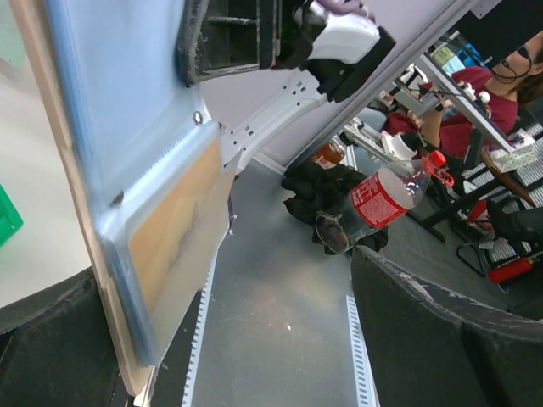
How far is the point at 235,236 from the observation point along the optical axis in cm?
73.7

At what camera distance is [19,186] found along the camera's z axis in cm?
51.6

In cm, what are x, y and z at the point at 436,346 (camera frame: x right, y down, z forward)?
(3.6, 3.1, 8.2)

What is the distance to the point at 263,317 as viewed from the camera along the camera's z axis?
0.664 m

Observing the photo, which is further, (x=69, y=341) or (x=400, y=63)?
(x=400, y=63)

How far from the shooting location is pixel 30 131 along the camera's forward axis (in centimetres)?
57.8

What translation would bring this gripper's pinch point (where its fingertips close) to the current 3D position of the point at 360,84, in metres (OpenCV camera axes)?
(0.144, -0.199, 0.414)

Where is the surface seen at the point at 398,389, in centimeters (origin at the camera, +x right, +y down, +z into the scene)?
(3.4, 5.1, 10.2)

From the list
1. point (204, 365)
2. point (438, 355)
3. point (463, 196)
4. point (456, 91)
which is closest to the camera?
point (438, 355)

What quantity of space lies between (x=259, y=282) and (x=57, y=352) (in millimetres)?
637

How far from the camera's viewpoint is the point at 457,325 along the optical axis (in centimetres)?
7.5

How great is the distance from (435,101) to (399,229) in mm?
2343

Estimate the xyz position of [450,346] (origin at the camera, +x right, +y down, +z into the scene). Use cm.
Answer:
(3.6, 2.9, 7.7)

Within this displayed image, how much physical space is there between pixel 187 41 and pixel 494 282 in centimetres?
456.1

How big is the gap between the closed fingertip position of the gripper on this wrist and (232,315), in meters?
0.510

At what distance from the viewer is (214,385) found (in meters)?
0.533

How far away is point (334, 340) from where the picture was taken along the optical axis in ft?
2.448

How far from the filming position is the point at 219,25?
0.177 meters

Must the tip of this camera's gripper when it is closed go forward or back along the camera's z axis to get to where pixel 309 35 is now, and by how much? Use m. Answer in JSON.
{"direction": "forward", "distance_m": 0.194}

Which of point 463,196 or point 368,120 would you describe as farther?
point 463,196

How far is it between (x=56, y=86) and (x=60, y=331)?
2.20 inches

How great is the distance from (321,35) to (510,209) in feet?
13.523

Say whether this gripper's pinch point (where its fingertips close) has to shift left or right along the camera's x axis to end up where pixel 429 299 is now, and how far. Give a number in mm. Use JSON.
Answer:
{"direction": "right", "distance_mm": 50}

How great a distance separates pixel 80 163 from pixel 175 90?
64mm

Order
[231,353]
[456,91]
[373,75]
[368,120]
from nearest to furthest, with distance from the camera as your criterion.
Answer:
[231,353], [373,75], [456,91], [368,120]

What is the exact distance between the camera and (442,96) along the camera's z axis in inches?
39.60

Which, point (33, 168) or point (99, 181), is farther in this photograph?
point (33, 168)
